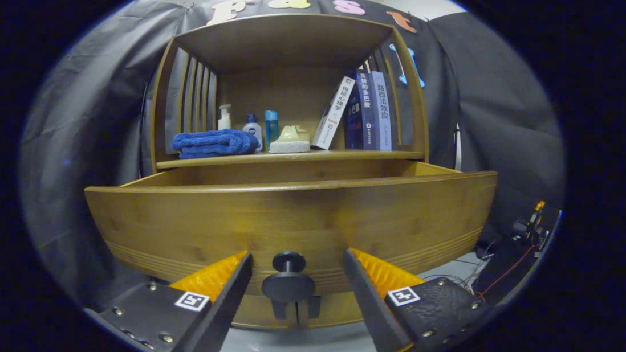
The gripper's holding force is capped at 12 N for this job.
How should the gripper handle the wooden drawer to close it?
Push its front gently and straight inward.
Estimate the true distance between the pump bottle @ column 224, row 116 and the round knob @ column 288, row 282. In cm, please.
59.0 centimetres.
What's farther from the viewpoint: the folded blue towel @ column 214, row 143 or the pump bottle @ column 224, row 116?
The pump bottle.
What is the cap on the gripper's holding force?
12 N
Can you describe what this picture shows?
A two-fingered gripper faces a wooden cabinet with an open drawer, and the shelf above it holds a blue towel, bottles, a pale object and some books.
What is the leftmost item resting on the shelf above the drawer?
A folded blue towel.
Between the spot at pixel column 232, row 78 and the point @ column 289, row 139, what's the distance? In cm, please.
51.7 centimetres.
